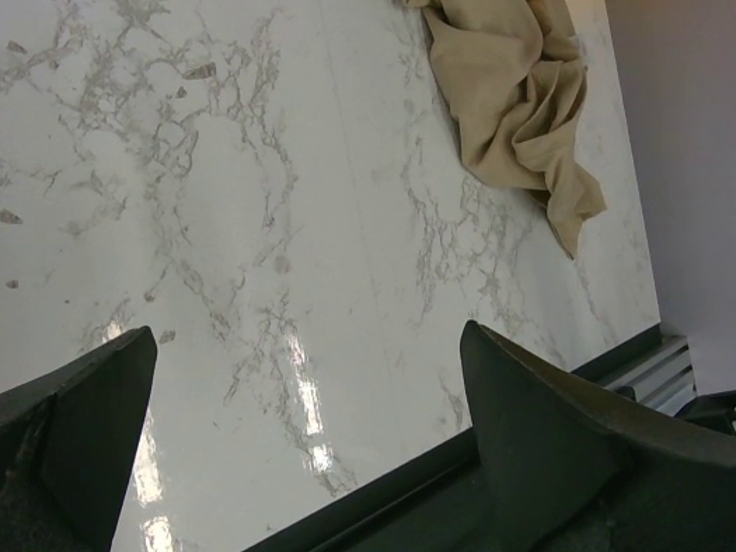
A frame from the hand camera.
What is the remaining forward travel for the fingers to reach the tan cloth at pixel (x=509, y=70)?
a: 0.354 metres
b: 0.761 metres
a
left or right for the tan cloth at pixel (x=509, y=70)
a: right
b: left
a
